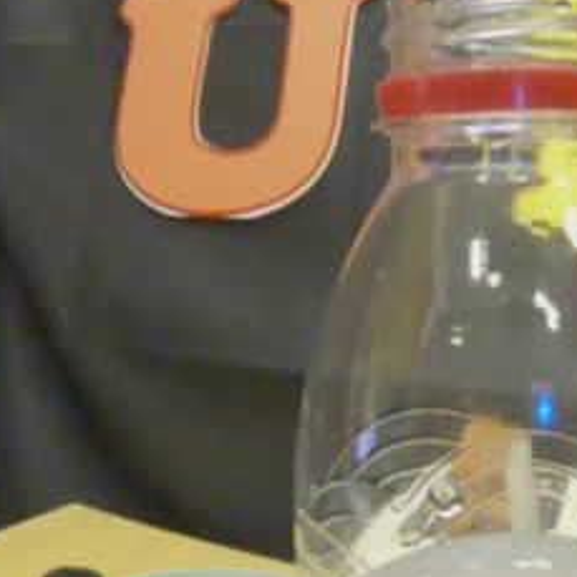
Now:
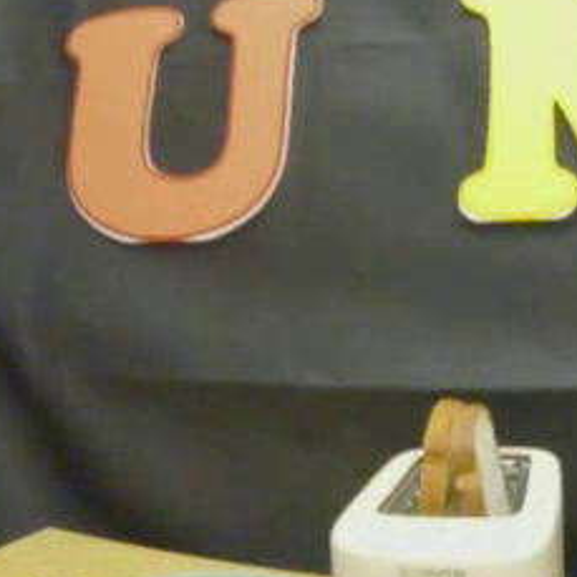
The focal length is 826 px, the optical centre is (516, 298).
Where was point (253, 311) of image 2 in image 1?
[298, 294]
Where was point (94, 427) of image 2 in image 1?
[130, 402]
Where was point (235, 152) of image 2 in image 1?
[287, 127]
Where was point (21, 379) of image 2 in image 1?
[57, 351]
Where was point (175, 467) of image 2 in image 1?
[206, 452]
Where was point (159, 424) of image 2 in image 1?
[193, 407]
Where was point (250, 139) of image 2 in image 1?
[303, 115]
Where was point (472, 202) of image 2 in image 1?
[531, 194]
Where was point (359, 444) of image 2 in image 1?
[400, 439]
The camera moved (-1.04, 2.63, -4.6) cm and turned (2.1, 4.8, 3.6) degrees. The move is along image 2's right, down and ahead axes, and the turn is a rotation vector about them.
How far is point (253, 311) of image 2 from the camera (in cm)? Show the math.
Match in image 1: (298, 294)
Lens distortion: too large to triangulate
Depth by eye ≈ 79.5 cm
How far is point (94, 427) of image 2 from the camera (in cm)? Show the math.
Match in image 1: (130, 402)
Lens distortion: too large to triangulate
Depth by eye ≈ 82.9 cm
